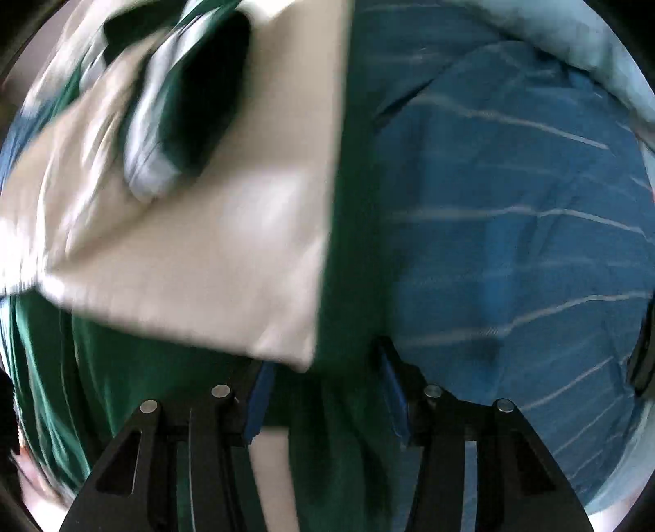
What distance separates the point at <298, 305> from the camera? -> Roughly 9.9cm from the viewpoint.
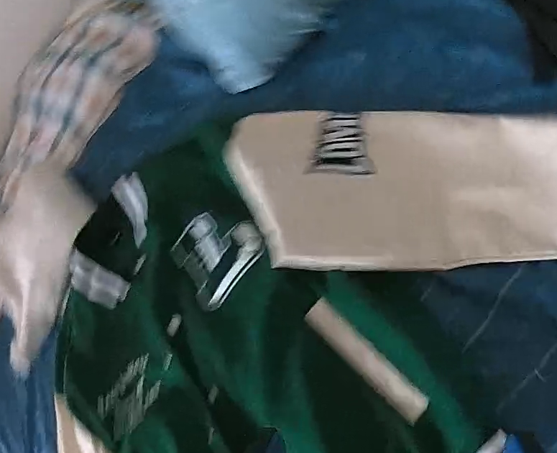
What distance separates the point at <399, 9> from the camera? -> Roughly 52.3cm from the viewpoint.
